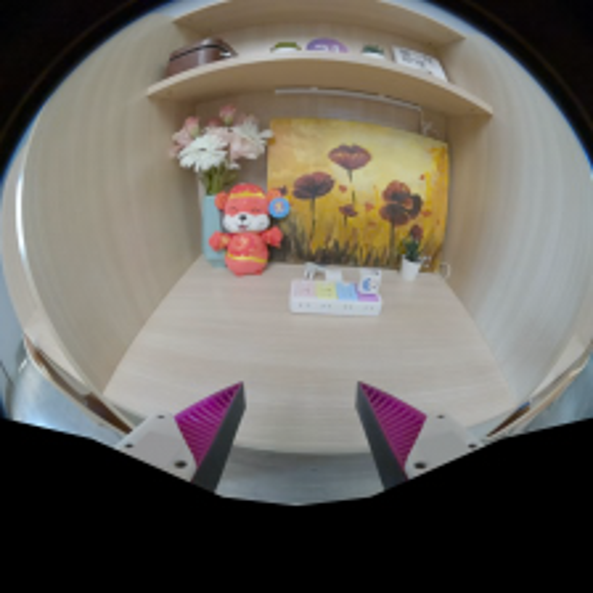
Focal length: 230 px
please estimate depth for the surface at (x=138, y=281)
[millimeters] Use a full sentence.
The distance from the camera to the surface at (x=138, y=281) is 405 millimetres.

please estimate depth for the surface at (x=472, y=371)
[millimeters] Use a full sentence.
The distance from the camera to the surface at (x=472, y=371) is 317 millimetres.

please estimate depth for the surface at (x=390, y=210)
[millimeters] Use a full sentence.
The distance from the camera to the surface at (x=390, y=210) is 543 millimetres.

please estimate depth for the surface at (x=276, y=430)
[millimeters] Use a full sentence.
The distance from the camera to the surface at (x=276, y=430) is 267 millimetres.

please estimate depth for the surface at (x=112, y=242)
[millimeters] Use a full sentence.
The distance from the camera to the surface at (x=112, y=242) is 310 millimetres.

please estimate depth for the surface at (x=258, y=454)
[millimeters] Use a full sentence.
The distance from the camera to the surface at (x=258, y=454) is 255 millimetres.

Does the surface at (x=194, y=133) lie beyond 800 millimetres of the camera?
No

